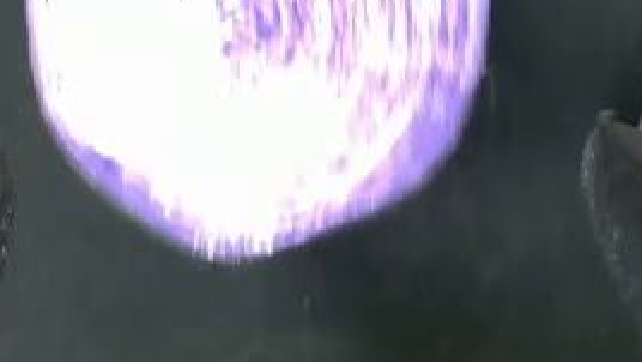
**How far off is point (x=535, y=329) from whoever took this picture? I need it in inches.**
Point (x=535, y=329) sits about 9 in away.

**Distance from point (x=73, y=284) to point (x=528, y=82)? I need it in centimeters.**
I get 14 cm.

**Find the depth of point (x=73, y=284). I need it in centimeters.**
Close to 22 cm.

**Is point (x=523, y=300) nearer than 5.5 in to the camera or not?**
No.

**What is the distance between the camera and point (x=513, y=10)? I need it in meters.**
It's roughly 0.21 m from the lens.

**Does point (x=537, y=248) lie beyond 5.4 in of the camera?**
Yes.

